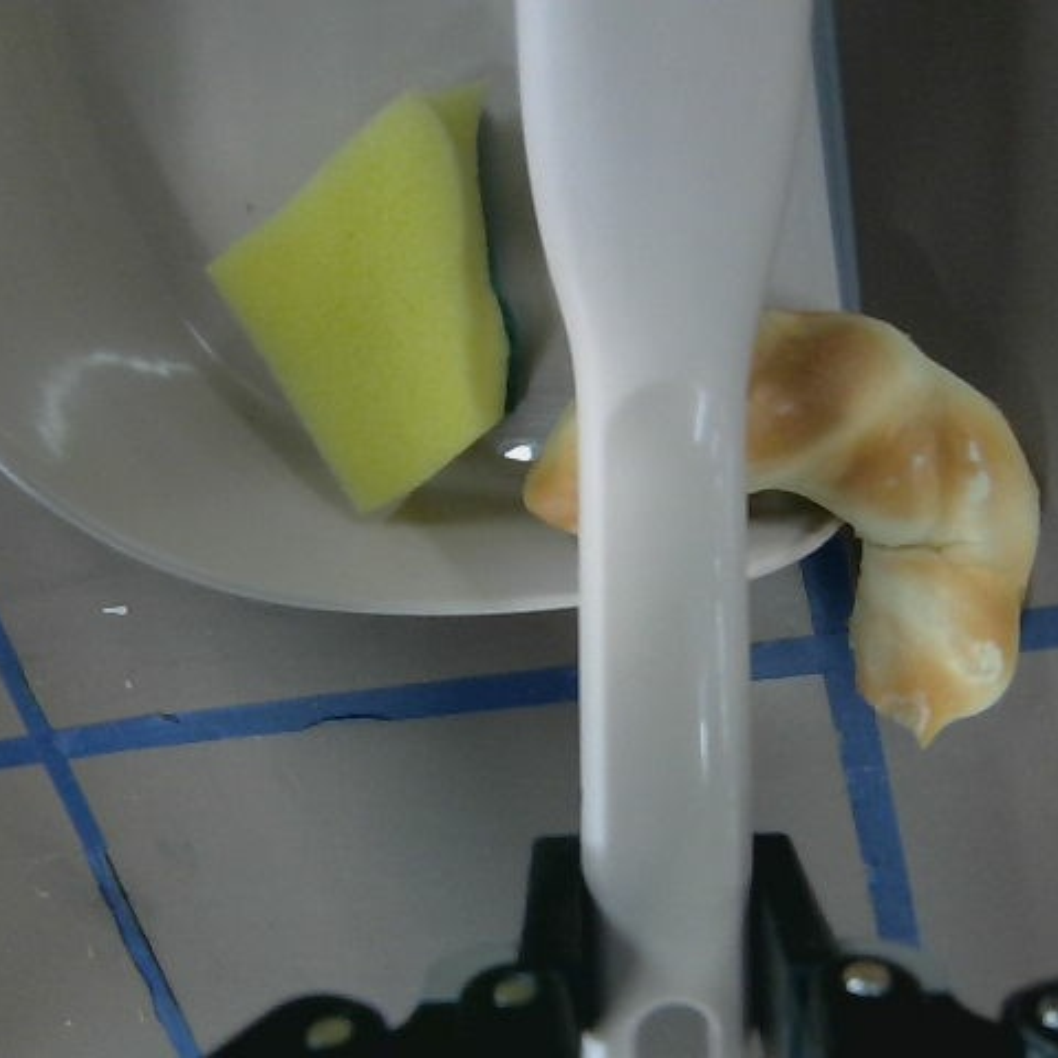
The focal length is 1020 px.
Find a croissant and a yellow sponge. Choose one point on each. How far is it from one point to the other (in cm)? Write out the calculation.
Croissant: at (862, 428), depth ≈ 18.3 cm
Yellow sponge: at (358, 292), depth ≈ 20.0 cm
Offset across the image ≈ 9.8 cm
Depth offset = 20.0 − 18.3 = 1.7 cm
Total distance = √(offset across the image² + depth offset²) = √(9.8² + 1.7²) = 9.9 cm
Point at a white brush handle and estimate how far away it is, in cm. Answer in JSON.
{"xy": [657, 100], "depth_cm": 11.2}
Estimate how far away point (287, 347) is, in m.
0.21
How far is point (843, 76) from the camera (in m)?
0.19
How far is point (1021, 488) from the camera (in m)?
0.20
